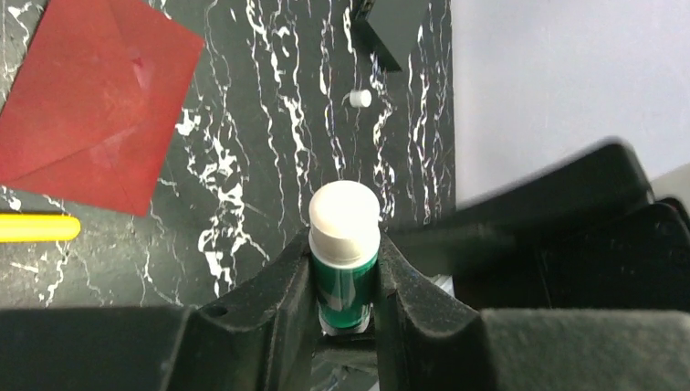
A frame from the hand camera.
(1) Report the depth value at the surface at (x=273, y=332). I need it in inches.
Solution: 2.8 in.
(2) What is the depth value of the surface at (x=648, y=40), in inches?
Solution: 21.9 in.
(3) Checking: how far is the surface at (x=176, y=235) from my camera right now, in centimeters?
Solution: 35.8 cm.
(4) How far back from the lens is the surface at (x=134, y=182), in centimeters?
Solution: 32.3 cm.
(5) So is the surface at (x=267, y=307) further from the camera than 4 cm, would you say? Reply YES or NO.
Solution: YES.
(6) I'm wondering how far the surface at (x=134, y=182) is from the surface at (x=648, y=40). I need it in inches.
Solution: 27.2 in.
